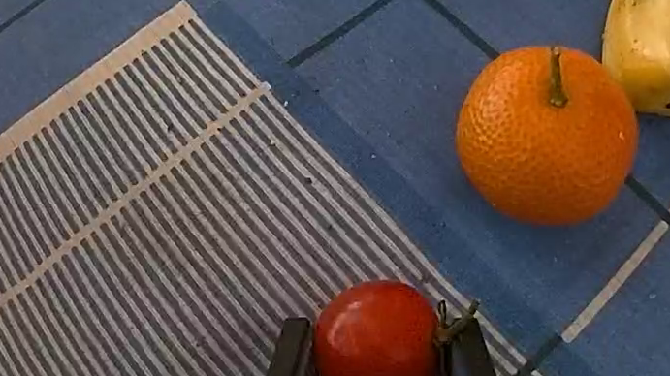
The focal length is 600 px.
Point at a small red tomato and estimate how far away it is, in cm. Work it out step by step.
Pixel: (378, 329)
Opposite edges: (314, 344), (435, 344)
Apparent span = 435 - 314 = 121 px
Actual span ≈ 2.3 cm
Depth = focal length * actual span / apparent span = 600 * 2.3 / 121 = 11.4 cm
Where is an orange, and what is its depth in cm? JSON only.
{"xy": [545, 123], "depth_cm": 11.3}
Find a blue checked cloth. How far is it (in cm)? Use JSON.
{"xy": [151, 123], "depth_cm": 14.6}
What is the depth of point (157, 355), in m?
0.123
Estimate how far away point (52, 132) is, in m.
0.145
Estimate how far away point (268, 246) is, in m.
0.135
